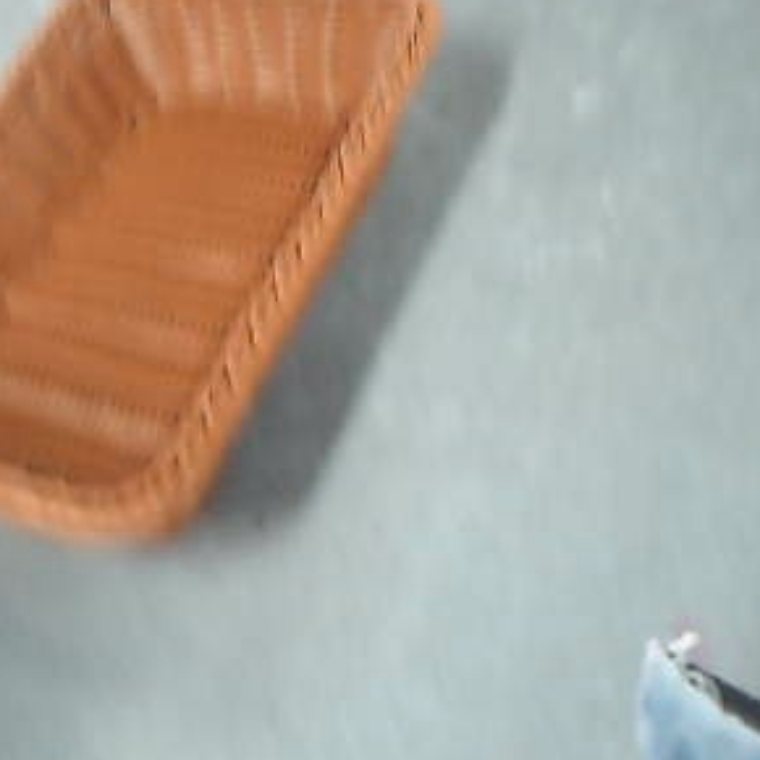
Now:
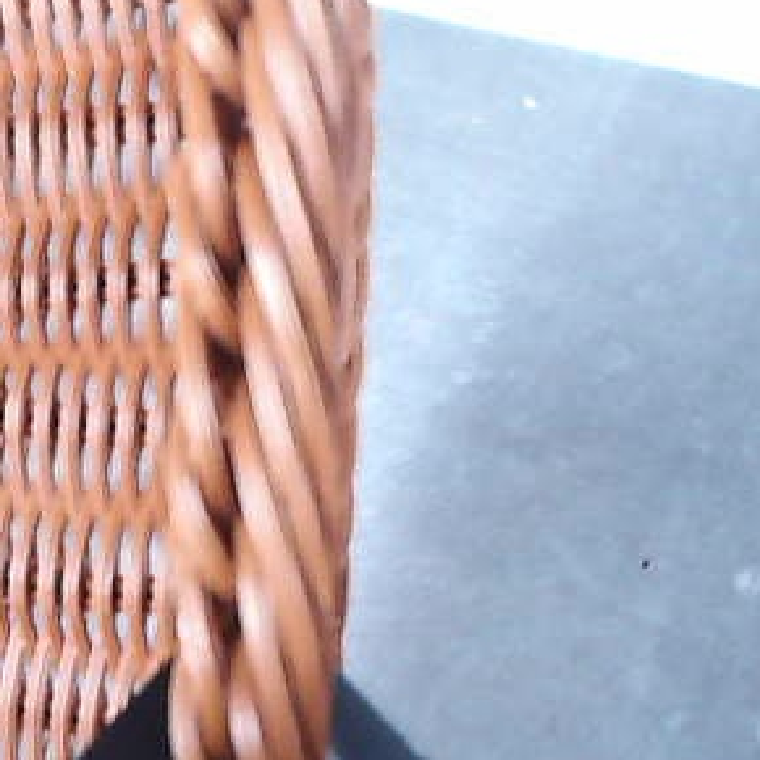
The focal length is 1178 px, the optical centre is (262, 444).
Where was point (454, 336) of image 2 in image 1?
out of view
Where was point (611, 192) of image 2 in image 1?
out of view
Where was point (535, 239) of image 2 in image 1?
out of view
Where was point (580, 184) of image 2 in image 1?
out of view
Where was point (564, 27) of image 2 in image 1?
out of view
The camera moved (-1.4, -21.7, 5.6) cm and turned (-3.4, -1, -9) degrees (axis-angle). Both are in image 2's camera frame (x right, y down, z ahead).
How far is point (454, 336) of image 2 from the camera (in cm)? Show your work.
Same point in image 1: out of view, so can't triangulate
Estimated depth ~ 56.0 cm
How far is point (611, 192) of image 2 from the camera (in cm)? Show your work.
Same point in image 1: out of view, so can't triangulate
Estimated depth ~ 58.9 cm
